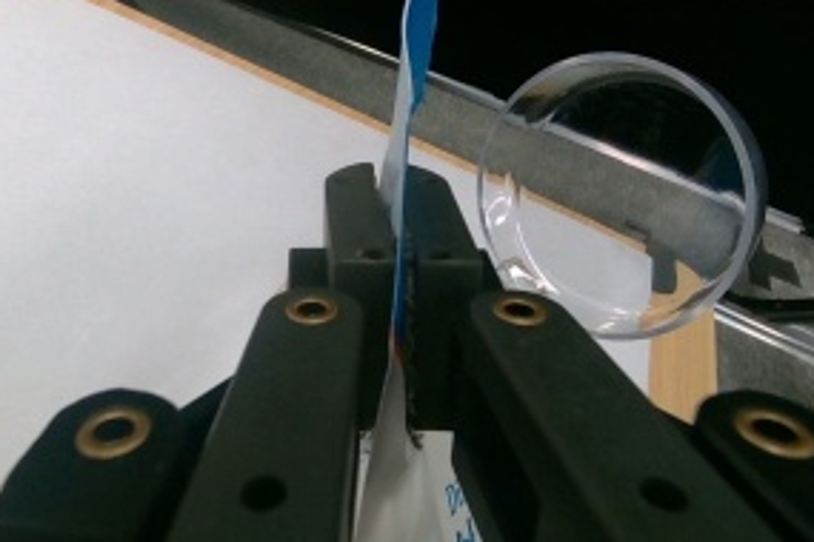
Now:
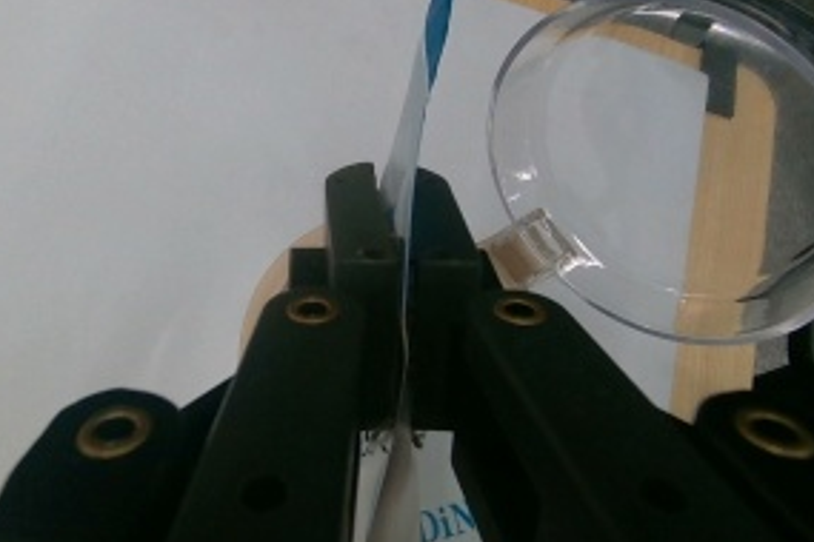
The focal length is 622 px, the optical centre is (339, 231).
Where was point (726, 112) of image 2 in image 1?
[668, 290]
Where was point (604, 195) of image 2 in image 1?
hidden
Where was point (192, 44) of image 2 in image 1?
[225, 169]
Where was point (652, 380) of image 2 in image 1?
hidden
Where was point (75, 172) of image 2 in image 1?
[105, 246]
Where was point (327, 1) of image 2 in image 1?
[339, 157]
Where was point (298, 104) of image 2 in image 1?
[307, 225]
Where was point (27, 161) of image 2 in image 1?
[65, 231]
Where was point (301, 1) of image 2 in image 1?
[318, 154]
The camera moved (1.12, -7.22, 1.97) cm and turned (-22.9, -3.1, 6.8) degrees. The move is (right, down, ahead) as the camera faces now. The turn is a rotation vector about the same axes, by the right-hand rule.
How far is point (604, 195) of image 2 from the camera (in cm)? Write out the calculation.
Same point in image 1: hidden, so can't triangulate
Depth ≈ 29.8 cm
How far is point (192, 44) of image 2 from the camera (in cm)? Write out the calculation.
Same point in image 1: (225, 169)
Lens distortion: small
Without the rotation = (225, 169) rotated by (22.9, 3.1, -6.8) degrees = (224, -91)
Shift in y = -91 - 44 = -135 px
Pixels from centre = -91 - 231 = -322 px
Depth = (focal length × move down - pixels from centre × move ahead) / shift = (622 × (-7.22) - (-322) × 1.97) / (-135) = (-4490.84 - (-634.34)) / (-135) = -3856.5 / (-135) = 28.6 cm
